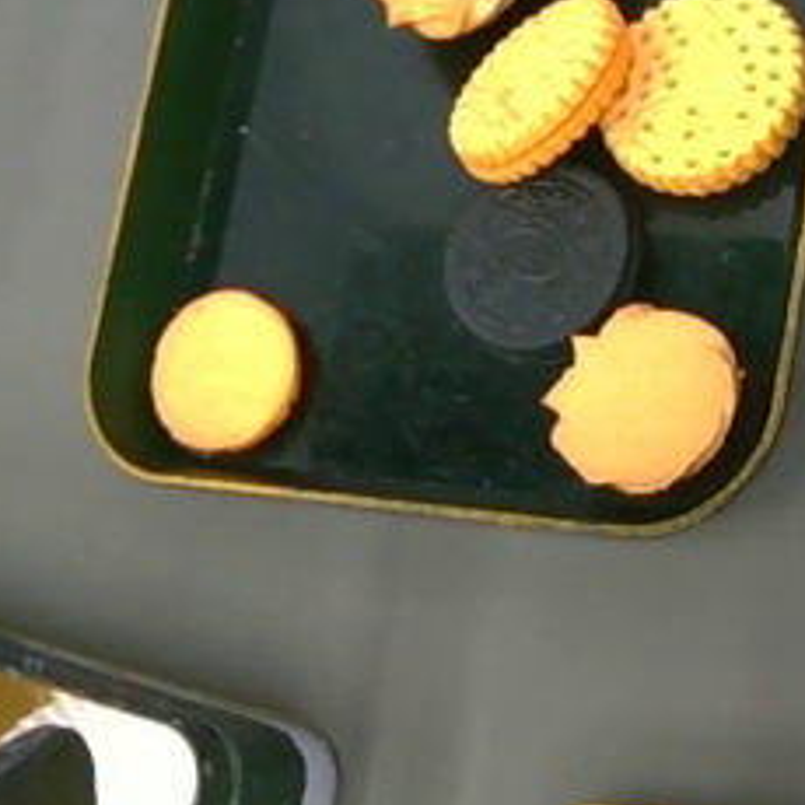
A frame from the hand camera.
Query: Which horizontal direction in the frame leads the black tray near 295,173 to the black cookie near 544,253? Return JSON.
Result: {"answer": "right"}
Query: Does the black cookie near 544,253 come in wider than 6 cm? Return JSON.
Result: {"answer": false}
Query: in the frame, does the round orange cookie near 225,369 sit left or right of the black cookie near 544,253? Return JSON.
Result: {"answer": "left"}
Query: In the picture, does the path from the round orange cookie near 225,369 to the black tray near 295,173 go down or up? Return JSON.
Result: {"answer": "up"}
